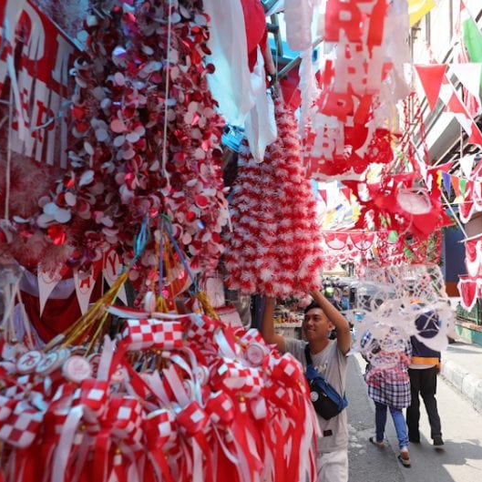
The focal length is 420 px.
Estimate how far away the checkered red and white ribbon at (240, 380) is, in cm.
99.8
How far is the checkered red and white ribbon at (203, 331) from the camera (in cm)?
114.9
